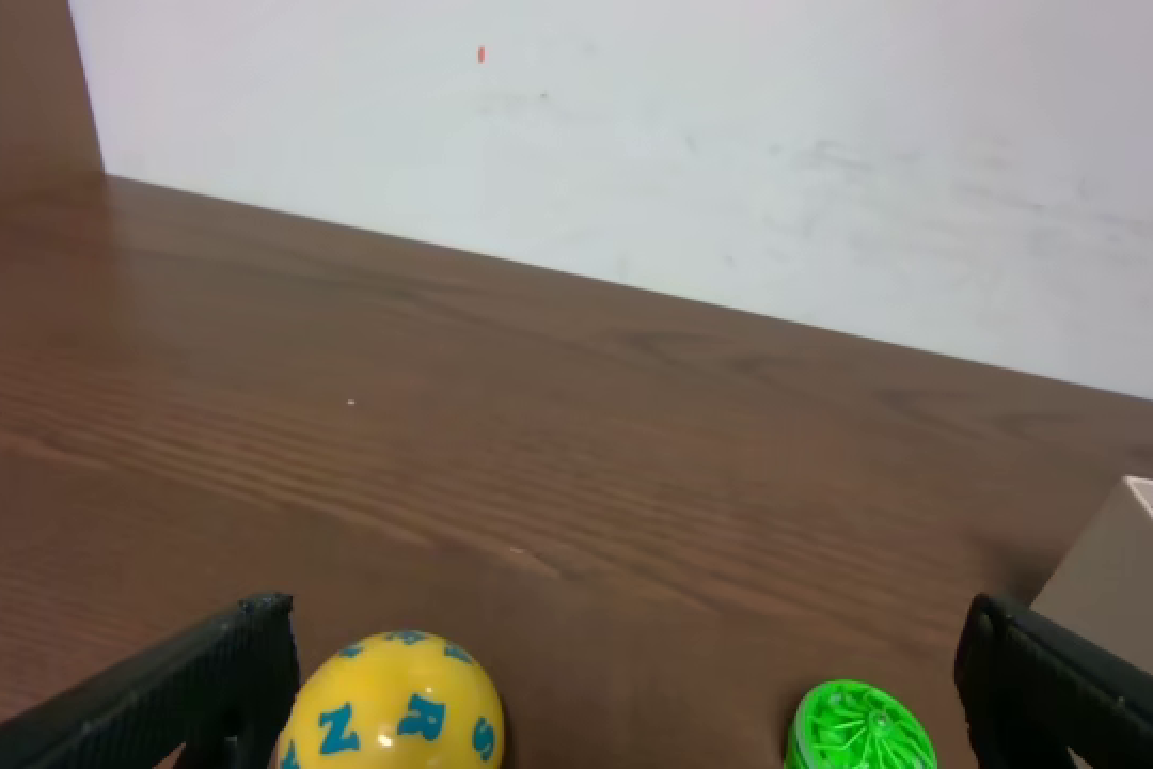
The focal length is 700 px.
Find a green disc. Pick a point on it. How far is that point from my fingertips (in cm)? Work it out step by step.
Where the fingertips would meet: at (611, 631), depth ≈ 9.5 cm
Green disc: at (861, 731), depth ≈ 24.6 cm
Ahead = object depth - fingertip depth = 24.6 - 9.5 = 15.1 cm
Right of the fingertips ≈ 8.8 cm
Down from the fingertips ≈ 8.9 cm
Total distance = √(ahead² + right² + down²) = √(15.1² + 8.8² + 8.9²) = 19.6 cm
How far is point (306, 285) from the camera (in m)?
0.524
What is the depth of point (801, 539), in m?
0.377
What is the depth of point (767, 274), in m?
0.593
